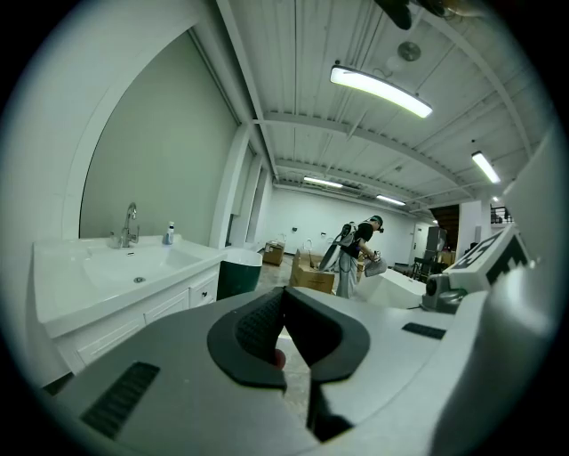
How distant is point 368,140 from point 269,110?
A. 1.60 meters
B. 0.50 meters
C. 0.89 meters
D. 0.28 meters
A.

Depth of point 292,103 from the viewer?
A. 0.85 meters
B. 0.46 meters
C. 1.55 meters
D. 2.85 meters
C.

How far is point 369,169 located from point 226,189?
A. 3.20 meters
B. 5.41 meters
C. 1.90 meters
A.

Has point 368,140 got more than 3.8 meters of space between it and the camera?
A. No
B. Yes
A.

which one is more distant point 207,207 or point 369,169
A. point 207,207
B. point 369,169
B.

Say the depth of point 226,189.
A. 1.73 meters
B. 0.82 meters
A.

